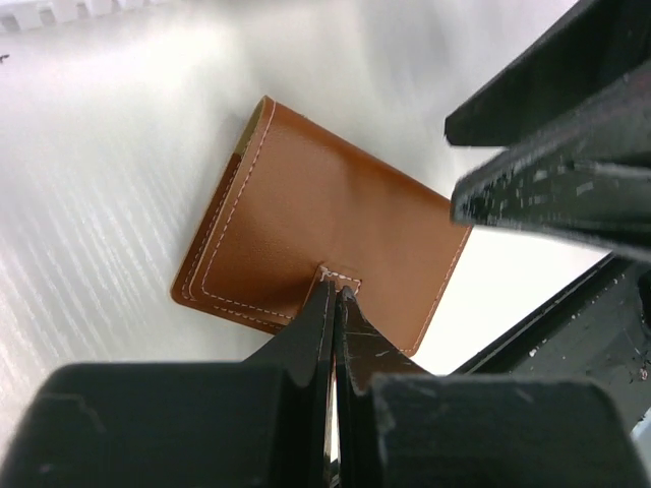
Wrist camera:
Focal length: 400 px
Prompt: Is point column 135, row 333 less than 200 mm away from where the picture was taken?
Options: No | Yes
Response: Yes

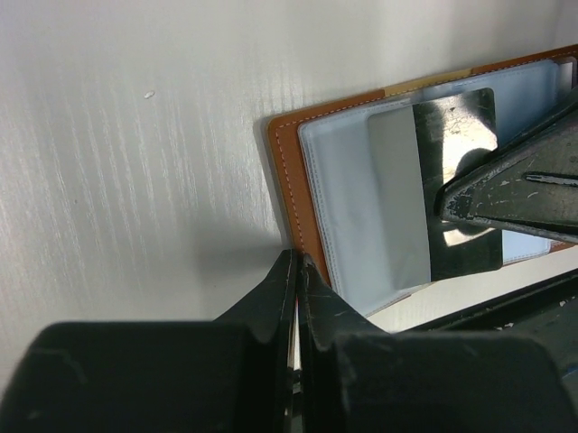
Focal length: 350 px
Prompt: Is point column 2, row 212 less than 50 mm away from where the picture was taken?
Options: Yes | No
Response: No

